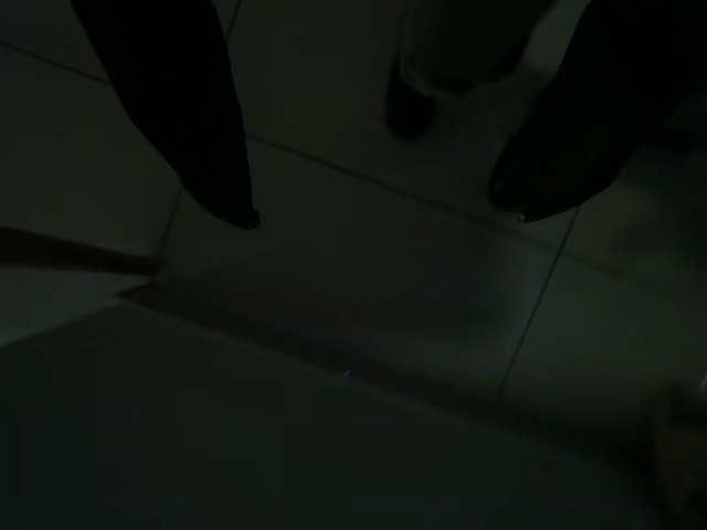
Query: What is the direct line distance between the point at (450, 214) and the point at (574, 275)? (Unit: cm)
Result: 21.7
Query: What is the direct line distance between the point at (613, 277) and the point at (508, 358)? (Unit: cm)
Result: 20.3
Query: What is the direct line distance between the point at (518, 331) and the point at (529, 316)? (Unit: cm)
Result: 3.0
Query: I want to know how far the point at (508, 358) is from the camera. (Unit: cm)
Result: 69.1
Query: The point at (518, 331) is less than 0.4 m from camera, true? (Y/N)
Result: N
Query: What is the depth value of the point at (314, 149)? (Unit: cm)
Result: 64.7
